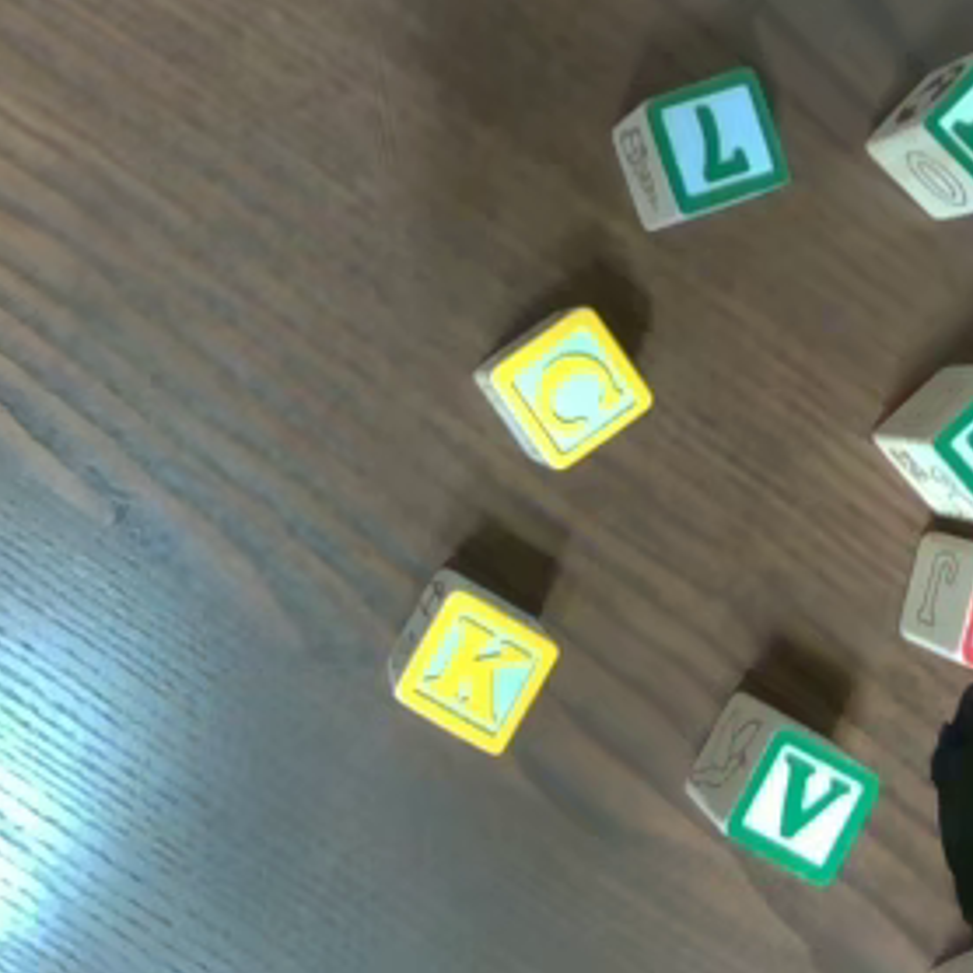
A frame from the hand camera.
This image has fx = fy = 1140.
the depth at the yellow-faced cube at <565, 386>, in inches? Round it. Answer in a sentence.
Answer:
The yellow-faced cube at <565, 386> lies at roughly 11 in from the camera.
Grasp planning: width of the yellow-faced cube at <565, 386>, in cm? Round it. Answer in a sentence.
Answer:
The real-world width of the yellow-faced cube at <565, 386> is close to 3 cm.
